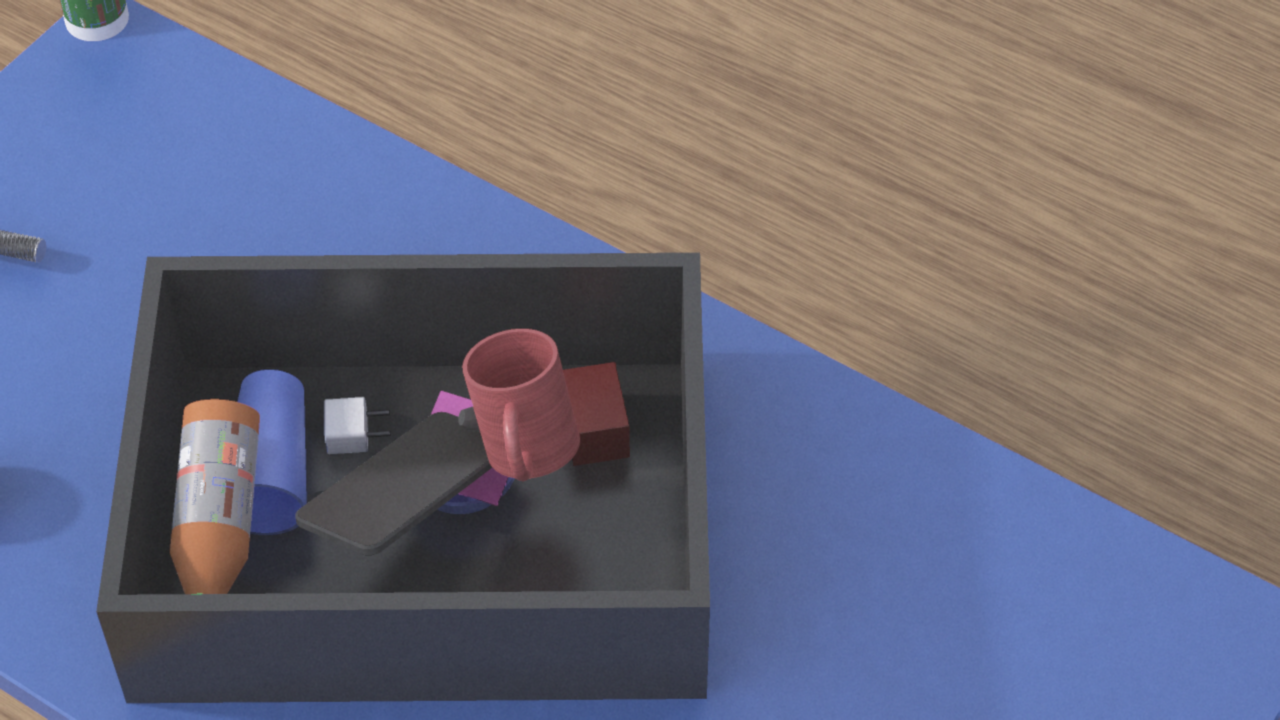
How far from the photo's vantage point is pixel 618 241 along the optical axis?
113.62 inches

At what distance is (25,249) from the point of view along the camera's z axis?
6.447 feet

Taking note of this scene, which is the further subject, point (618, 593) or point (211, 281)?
point (211, 281)

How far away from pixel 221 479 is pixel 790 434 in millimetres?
428

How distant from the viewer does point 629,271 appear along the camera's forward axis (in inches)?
72.19

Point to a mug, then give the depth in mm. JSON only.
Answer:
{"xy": [521, 403], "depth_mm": 1708}

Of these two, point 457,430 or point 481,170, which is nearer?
point 457,430

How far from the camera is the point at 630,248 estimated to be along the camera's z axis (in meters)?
2.880

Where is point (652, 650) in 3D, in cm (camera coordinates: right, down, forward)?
(0.8, 19.4, 169.9)

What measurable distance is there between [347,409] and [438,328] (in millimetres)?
90

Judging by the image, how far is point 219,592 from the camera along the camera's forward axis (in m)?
1.715

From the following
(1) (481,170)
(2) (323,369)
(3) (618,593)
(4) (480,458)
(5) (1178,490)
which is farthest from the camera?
(1) (481,170)

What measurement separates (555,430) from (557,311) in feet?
0.525

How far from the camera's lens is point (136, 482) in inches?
67.98

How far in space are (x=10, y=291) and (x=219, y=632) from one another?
16.96 inches

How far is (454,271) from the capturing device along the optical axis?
1.832m

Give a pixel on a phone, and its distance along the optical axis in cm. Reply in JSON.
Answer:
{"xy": [398, 486], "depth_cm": 175.1}

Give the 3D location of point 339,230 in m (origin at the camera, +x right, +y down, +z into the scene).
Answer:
(-0.237, -0.102, 2.008)

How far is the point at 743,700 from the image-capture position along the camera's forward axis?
1750mm
